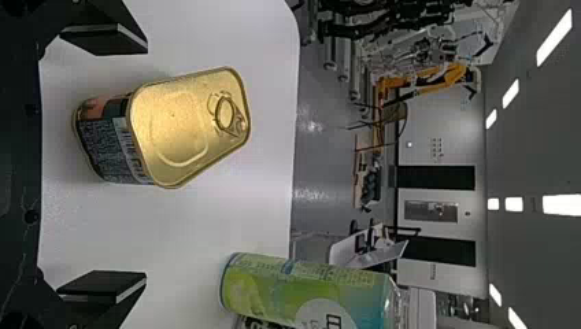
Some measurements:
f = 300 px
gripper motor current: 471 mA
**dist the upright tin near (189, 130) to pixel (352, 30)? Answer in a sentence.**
I get 2.84 m.

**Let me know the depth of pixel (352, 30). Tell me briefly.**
Depth: 2.68 m.

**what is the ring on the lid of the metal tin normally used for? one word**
opening

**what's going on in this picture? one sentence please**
a gold-topped tin and a green can sit on a white table, with a large workshop-like room in the background, and the whole view is turned on its side.

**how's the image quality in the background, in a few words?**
a bit soft and grainy

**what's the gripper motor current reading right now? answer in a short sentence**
the gripper motor current is 471 mA.

